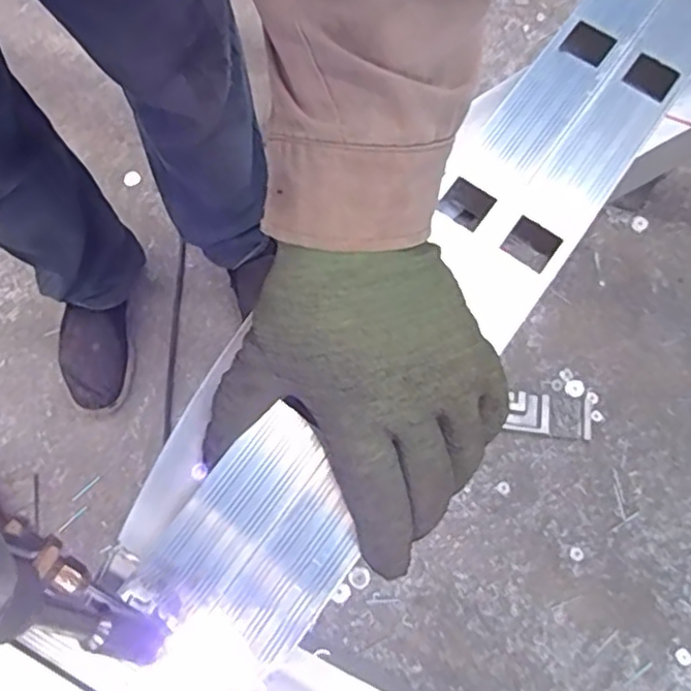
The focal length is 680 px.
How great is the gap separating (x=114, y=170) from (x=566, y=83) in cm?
92.3

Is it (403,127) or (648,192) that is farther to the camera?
(648,192)

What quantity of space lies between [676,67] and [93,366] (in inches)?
33.35

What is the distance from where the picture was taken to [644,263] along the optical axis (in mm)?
1108

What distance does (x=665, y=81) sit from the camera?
16.01 inches

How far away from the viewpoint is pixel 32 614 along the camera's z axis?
241 mm

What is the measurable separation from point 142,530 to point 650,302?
3.145ft

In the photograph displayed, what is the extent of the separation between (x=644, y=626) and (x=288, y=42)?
37.01 inches

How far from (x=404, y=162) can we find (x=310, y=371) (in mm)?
101

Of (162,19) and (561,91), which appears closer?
(561,91)

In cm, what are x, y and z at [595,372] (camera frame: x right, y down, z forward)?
(38.0, 3.8, 105.9)

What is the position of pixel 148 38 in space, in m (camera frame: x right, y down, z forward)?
(-0.179, -0.277, 0.586)

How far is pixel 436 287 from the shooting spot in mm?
320

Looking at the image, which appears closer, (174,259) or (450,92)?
(450,92)

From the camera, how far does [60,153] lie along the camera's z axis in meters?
0.803

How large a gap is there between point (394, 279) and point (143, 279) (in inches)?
33.58

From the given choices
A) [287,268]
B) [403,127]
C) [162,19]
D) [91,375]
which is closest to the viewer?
[403,127]

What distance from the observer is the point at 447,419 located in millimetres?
311

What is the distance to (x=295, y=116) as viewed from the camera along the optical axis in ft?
0.952

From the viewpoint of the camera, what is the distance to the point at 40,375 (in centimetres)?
103.6

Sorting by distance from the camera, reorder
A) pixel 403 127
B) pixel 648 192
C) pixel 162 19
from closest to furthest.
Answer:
pixel 403 127
pixel 162 19
pixel 648 192

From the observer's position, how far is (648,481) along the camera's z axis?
1.001m

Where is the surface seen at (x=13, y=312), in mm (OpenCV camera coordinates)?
(-529, -54, 1057)
